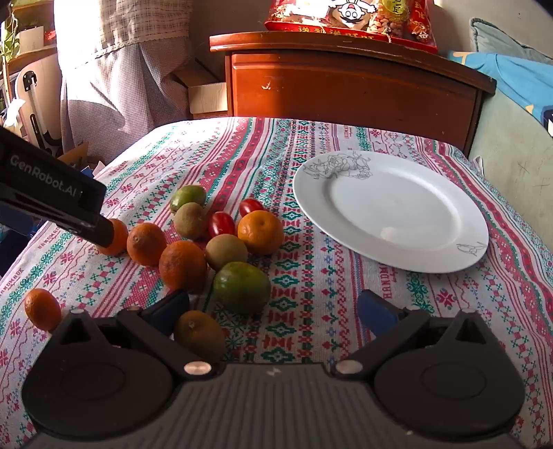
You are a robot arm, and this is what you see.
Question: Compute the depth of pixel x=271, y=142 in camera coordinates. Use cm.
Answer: The depth is 35 cm.

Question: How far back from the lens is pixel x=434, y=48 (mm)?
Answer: Somewhere near 373 mm.

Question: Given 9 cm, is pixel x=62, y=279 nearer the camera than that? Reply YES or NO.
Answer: NO

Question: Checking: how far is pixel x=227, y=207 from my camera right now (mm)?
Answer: Looks like 233 mm.

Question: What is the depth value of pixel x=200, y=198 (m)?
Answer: Looks like 0.22 m.

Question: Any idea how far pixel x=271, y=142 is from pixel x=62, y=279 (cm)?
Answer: Somewhere around 30 cm.

